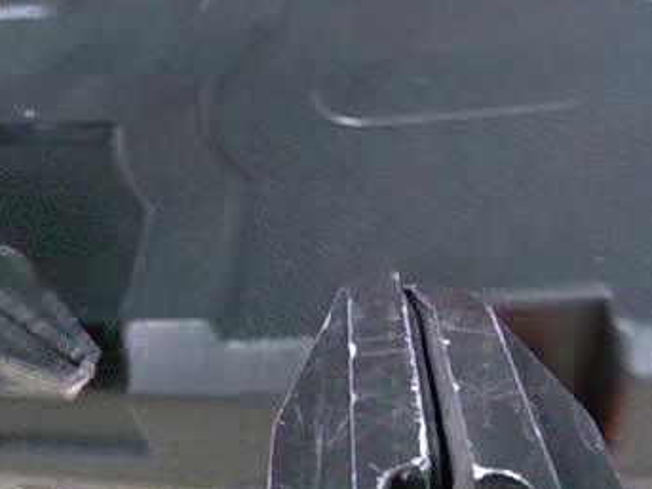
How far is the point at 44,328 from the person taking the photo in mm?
120

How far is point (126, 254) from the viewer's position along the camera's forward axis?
0.139 m

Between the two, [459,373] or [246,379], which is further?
[246,379]

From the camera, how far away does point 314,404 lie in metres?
0.073

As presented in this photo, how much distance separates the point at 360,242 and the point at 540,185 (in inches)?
1.37

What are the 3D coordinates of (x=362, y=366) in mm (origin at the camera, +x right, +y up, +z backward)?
(4, -13, -79)

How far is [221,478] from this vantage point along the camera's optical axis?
0.448 ft

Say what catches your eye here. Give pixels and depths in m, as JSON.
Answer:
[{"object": "case", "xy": [476, 117], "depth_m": 0.151}]

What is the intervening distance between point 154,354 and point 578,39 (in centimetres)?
11.1

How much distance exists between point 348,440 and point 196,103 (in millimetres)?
110

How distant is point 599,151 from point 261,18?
8.5 cm

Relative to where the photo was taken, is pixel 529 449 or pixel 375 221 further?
pixel 375 221

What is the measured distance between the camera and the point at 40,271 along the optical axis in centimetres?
14.0

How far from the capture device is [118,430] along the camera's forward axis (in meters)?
0.134

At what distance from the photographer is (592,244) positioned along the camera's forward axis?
126 millimetres

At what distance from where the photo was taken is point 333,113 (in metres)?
0.157

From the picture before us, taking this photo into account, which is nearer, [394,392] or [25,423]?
[394,392]

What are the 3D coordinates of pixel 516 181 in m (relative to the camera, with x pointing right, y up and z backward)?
(0.035, 0.012, -0.138)
